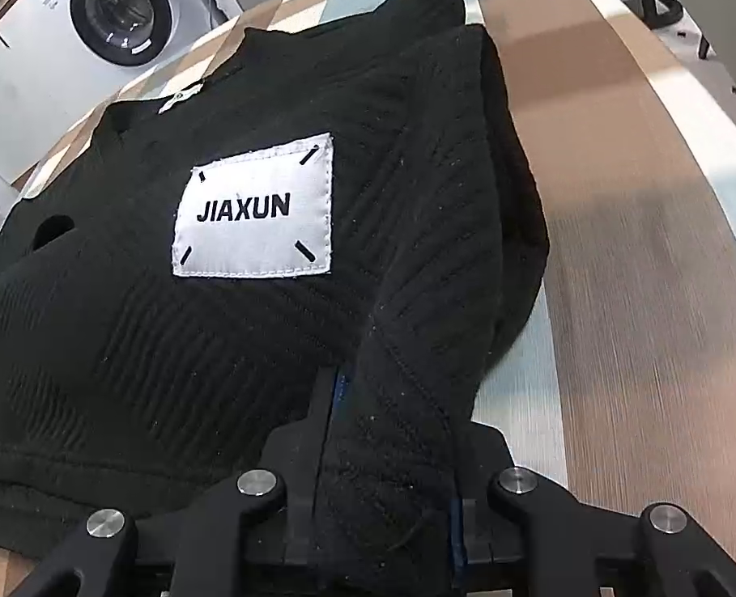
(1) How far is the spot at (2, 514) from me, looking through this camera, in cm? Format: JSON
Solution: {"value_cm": 17.1}
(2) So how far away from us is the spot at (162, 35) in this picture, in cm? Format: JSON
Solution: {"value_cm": 169.8}
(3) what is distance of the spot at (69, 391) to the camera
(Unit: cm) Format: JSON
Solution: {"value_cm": 17.6}
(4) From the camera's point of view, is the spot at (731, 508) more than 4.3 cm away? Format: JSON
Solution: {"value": true}
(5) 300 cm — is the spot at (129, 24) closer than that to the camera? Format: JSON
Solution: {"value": true}
